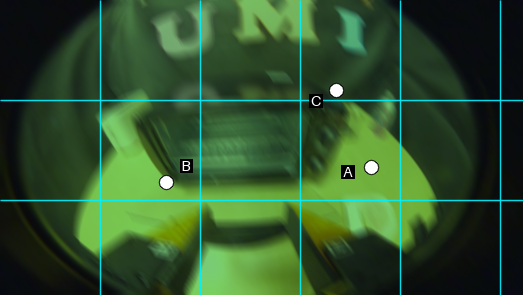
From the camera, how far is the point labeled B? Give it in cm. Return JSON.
{"value_cm": 30.2}
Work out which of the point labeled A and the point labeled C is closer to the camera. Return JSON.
{"value": "point labeled A"}
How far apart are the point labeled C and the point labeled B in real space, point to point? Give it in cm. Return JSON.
{"value_cm": 81.5}
